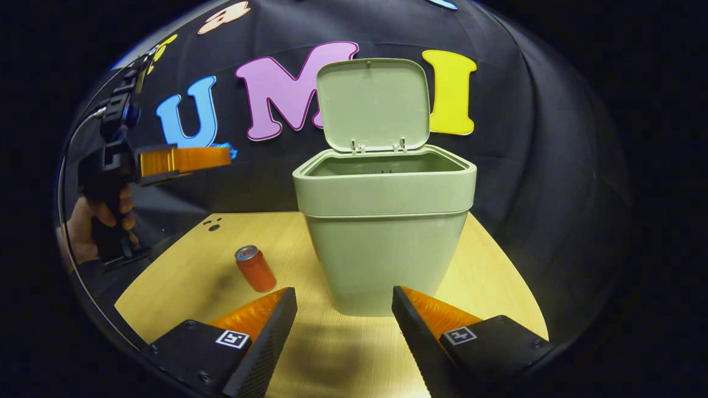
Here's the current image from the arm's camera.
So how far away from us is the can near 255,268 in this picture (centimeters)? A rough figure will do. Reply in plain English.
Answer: Approximately 20 centimetres.
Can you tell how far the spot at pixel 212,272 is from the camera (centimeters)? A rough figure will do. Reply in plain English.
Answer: It's 25 centimetres away.
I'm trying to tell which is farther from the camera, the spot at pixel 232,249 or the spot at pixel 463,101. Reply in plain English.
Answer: It would be the spot at pixel 232,249.
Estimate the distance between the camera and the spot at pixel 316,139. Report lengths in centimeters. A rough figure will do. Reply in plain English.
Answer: The camera is 32 centimetres from the spot at pixel 316,139.
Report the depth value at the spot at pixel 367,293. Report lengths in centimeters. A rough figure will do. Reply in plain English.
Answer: 15 centimetres, roughly.
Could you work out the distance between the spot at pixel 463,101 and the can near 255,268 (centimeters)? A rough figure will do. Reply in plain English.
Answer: ~42 centimetres
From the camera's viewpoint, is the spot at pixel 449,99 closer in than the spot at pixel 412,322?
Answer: No.
